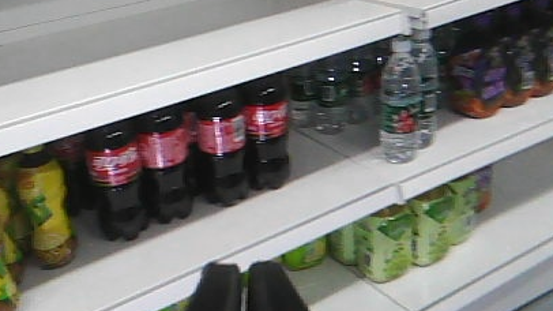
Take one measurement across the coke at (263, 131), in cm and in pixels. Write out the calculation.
Real size ≈ 6.7 cm
Edge pixels: (247, 132), (286, 131)
Apparent size = sqrt((286 - 247)^2 + (132 - 131)^2) = 39 px
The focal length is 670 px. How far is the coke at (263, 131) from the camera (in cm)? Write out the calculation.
Depth = focal length * real size / apparent size = 670 * 6.7 / 39 = 115.1 cm
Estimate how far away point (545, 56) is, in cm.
135.8
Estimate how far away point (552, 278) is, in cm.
148.0
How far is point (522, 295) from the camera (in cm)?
143.5
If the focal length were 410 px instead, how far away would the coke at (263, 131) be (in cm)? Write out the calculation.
Depth = focal length * real size / apparent size = 410 * 6.7 / 39 = 70.4 cm
